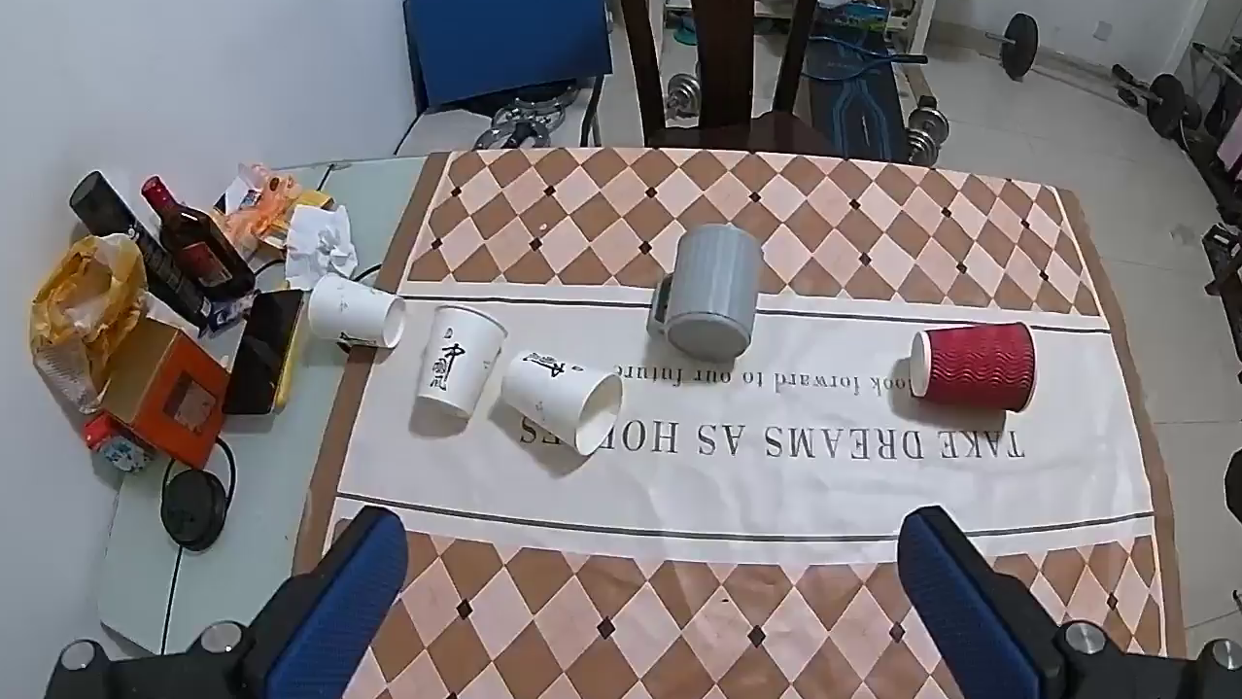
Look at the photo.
Give your best guess for how wide the white paper cup at (x=576, y=402) is.
Answer: 59 mm
Not the pixel distance, the real one: how far is the orange box at (x=166, y=384) from the red ribbed paper cup at (x=982, y=366)?
Answer: 753 mm
Tell me how long the white paper cup at (x=576, y=402) is, end to end.
Answer: 104 mm
What is the distance between the camera and the red ribbed paper cup at (x=982, y=366)?
Answer: 457 mm
